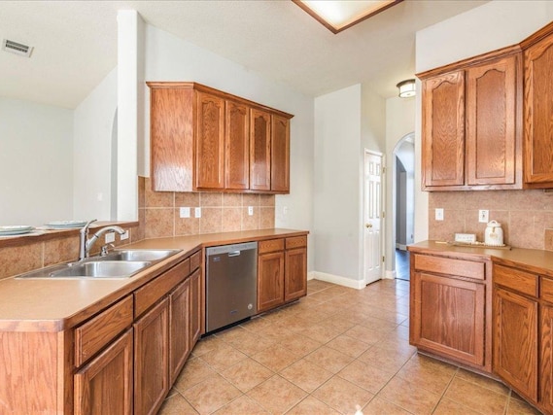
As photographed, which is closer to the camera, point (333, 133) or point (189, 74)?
point (189, 74)

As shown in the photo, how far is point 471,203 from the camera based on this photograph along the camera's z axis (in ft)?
8.81

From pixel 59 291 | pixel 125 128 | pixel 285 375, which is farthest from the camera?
pixel 125 128

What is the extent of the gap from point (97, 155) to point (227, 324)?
353cm

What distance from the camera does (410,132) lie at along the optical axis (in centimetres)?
465

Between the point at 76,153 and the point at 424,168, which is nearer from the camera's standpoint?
the point at 424,168

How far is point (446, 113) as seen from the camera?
2576 millimetres

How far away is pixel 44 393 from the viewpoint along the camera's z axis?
93 centimetres

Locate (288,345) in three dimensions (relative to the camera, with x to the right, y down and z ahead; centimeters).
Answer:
(10, 126, 260)

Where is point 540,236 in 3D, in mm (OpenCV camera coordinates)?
(2116, 234, 2330)

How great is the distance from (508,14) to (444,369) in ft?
9.89

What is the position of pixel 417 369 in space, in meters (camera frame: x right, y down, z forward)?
(1.09, 1.26, 2.23)

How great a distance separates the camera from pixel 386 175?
4.94 metres

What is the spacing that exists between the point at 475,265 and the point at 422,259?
368mm

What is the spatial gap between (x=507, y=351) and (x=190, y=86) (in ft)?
10.9

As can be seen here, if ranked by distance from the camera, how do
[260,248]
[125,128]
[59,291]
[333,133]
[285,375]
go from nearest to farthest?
[59,291]
[285,375]
[125,128]
[260,248]
[333,133]

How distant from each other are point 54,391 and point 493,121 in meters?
3.15

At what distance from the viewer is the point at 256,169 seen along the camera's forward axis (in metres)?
3.47

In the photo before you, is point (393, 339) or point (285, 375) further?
point (393, 339)

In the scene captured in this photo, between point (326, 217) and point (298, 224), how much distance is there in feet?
1.57

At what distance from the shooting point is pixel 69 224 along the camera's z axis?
196cm

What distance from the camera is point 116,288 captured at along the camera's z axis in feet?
4.04

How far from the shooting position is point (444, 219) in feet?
9.27
